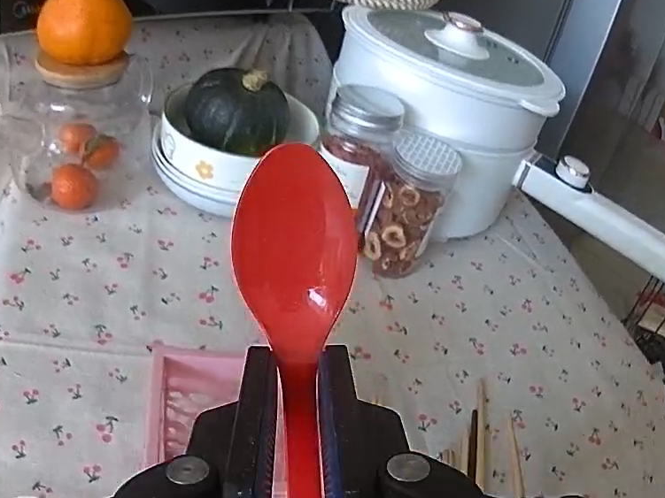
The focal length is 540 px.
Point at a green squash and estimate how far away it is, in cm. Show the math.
Location: (238, 112)
Edge pixels: (184, 106), (289, 116)
Apparent size = sqrt((289 - 184)**2 + (116 - 106)**2) = 105 px
Real size ~ 9.7 cm
Depth = focal length * real size / apparent size = 540 * 9.7 / 105 = 49.9 cm
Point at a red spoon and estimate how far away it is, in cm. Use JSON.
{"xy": [293, 232], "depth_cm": 13.2}
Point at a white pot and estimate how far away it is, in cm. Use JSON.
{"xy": [470, 88], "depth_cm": 42.3}
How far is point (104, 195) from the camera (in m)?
0.48
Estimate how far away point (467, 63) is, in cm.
47.2
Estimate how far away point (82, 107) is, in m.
0.42
